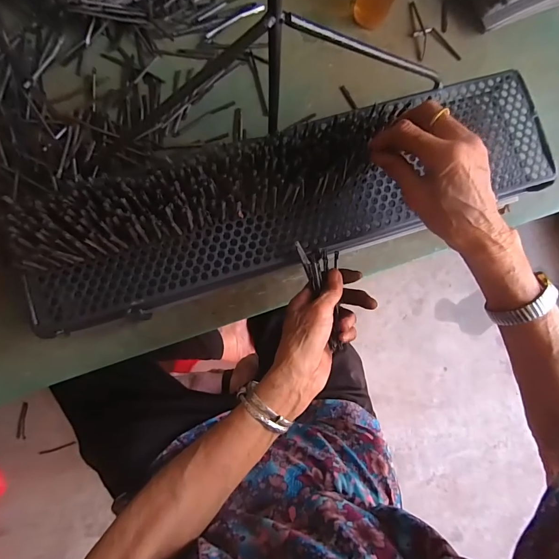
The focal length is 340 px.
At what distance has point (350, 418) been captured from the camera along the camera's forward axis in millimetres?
459

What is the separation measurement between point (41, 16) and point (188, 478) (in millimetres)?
594

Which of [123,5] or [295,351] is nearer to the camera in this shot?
[295,351]

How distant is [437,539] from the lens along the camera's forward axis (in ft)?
0.858

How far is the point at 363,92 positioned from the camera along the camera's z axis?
1.624ft

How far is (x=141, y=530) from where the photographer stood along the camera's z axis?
278mm

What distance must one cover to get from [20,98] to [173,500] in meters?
0.501

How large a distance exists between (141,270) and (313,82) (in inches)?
14.23

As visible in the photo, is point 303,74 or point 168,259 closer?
point 168,259

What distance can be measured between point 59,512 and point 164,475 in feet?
3.361

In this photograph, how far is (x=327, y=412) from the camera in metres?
0.461

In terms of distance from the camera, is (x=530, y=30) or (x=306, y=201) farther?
(x=530, y=30)

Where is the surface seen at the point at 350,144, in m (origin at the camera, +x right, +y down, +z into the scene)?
(0.073, -0.139, 0.357)

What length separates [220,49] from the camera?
494mm

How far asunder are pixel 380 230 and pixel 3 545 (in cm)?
128.0

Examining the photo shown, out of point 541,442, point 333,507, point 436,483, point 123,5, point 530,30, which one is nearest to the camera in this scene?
point 333,507

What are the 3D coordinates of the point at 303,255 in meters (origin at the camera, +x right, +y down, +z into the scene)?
(0.025, -0.025, 0.367)

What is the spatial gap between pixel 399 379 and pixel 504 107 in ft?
2.742

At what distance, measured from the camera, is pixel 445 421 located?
107.3 cm

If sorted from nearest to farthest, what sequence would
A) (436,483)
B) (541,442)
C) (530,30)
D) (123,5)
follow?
1. (541,442)
2. (123,5)
3. (530,30)
4. (436,483)

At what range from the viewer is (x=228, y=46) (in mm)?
496

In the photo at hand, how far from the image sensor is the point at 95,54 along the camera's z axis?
1.547 ft

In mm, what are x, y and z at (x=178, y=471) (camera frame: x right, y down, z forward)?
(-88, 168, 297)
